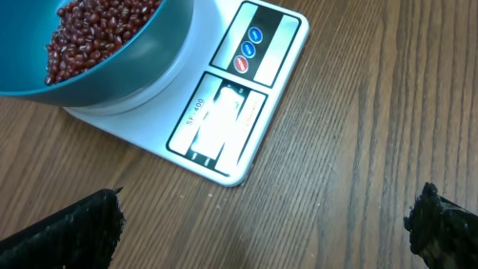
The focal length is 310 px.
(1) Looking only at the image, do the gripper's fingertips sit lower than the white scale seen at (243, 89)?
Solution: Yes
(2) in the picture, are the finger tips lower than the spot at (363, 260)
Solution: No
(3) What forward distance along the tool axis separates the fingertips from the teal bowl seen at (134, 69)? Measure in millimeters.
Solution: 104
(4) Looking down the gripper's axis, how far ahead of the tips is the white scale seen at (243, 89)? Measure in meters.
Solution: 0.149
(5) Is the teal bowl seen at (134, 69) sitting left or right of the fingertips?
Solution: left
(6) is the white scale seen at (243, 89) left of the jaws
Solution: Yes
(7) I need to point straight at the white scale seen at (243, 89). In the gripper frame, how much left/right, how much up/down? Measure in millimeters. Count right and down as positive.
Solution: [-22, 28]
